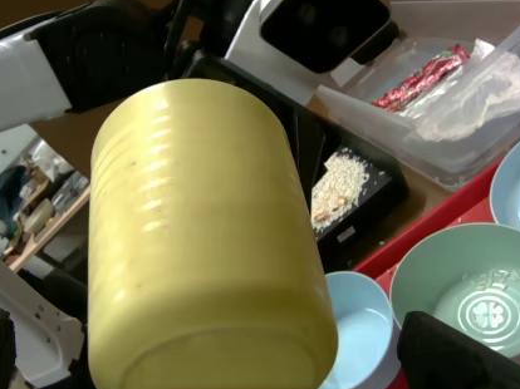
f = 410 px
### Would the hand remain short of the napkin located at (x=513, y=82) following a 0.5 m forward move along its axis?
no

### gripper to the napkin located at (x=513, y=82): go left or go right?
right

